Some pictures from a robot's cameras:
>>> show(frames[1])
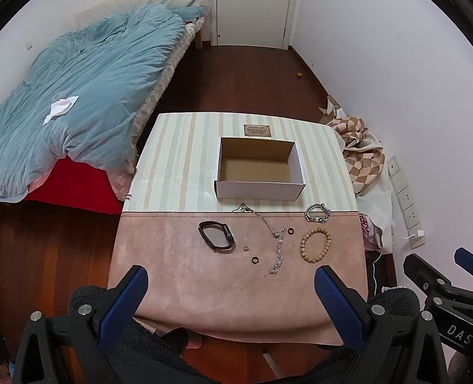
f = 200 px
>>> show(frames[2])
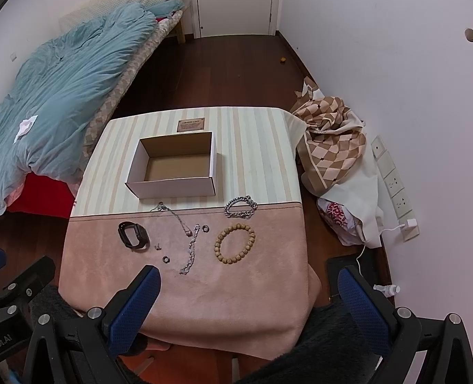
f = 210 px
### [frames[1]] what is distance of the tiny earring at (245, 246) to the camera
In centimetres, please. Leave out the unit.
39.4

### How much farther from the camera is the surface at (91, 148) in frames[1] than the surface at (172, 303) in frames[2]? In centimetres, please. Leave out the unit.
7.5

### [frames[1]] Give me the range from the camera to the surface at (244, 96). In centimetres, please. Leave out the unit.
139.5

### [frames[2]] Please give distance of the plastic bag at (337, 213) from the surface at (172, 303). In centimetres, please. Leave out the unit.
62.4

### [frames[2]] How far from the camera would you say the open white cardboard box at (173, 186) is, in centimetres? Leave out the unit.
40.5

